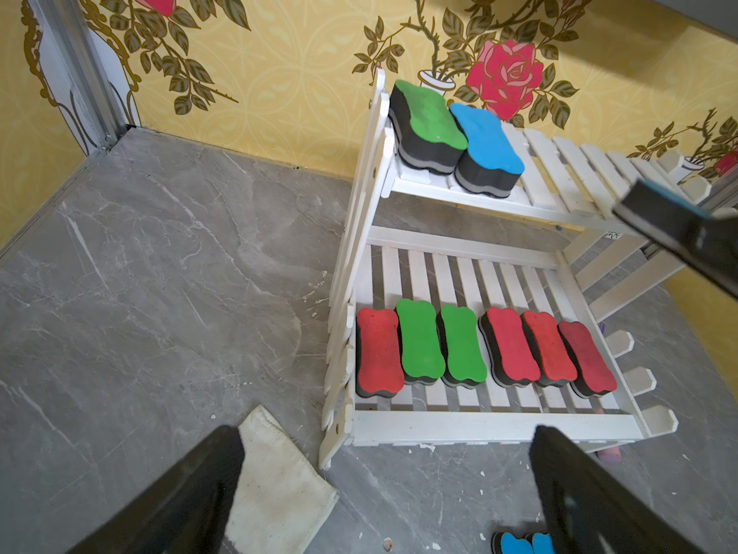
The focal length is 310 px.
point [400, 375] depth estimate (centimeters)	25.1
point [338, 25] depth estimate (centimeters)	44.9
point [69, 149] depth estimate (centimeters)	51.2
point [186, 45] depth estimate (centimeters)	47.7
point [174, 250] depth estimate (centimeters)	44.1
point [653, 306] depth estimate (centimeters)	61.5
